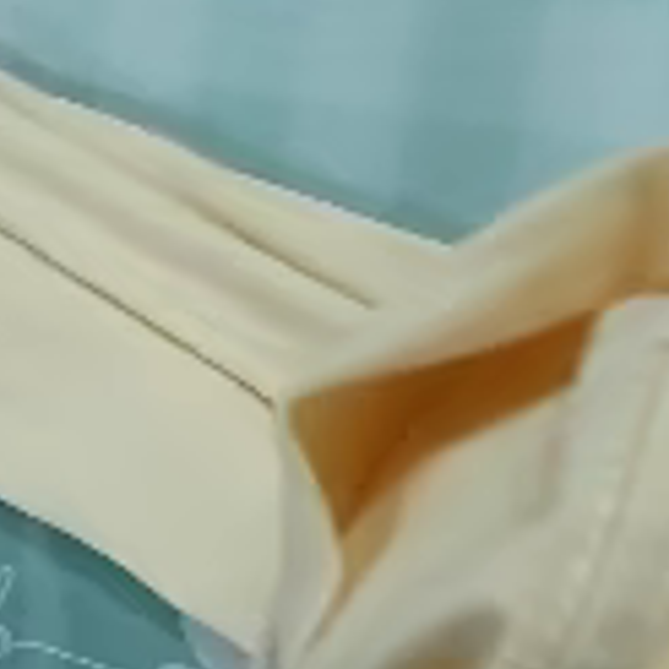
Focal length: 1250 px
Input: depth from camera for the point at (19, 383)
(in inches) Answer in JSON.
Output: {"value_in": 19.1}
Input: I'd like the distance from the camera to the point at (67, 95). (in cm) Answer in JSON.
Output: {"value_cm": 49.0}
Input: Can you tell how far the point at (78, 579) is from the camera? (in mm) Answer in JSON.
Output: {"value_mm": 477}
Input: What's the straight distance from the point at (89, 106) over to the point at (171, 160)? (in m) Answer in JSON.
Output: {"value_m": 0.046}
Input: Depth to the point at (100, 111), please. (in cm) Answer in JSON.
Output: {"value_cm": 48.3}
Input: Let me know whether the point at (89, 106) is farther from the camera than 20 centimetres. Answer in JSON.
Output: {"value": true}
